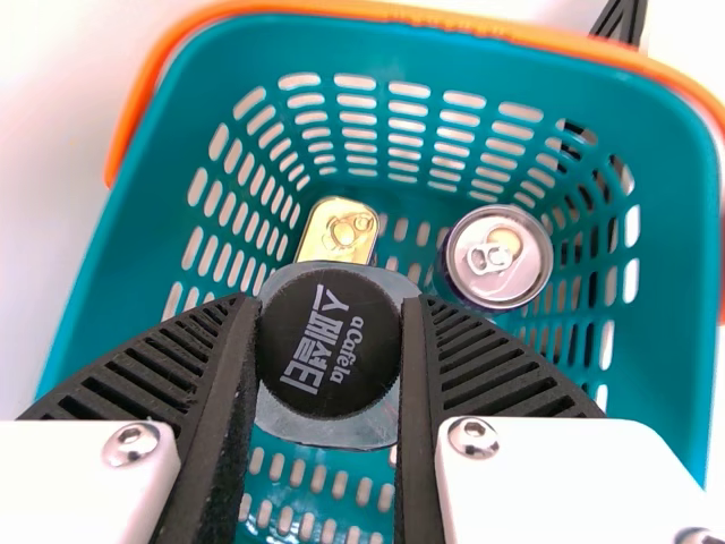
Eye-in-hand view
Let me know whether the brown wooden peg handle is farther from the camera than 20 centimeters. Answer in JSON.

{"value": null}

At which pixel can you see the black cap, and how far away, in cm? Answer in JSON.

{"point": [330, 342], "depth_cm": 11.3}

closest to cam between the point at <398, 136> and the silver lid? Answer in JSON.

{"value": "silver lid"}

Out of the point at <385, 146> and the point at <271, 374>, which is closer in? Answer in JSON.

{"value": "point at <271, 374>"}

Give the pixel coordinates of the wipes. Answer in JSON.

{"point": null}

